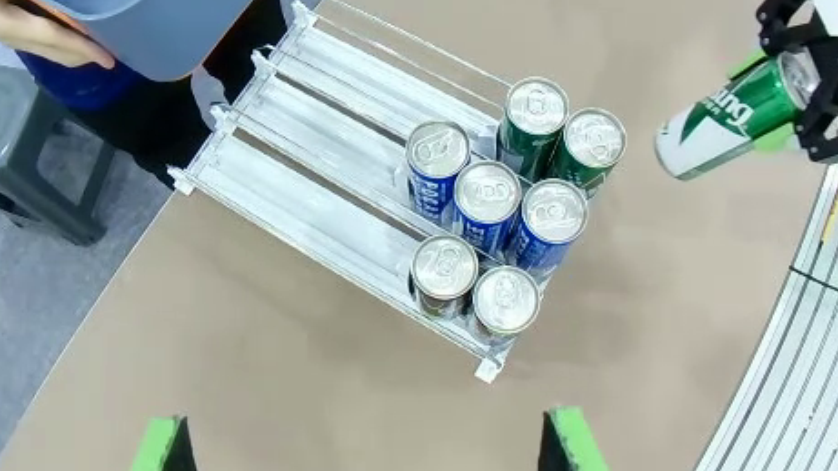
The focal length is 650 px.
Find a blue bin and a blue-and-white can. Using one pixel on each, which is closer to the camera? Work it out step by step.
Blue bin: at (157, 11), depth ≈ 34.8 cm
Blue-and-white can: at (553, 215), depth ≈ 48.3 cm
Compare the depths: 34.8 < 48.3
Closer: blue bin
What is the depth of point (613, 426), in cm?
56.7
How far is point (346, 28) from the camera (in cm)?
71.1
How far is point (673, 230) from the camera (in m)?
0.613
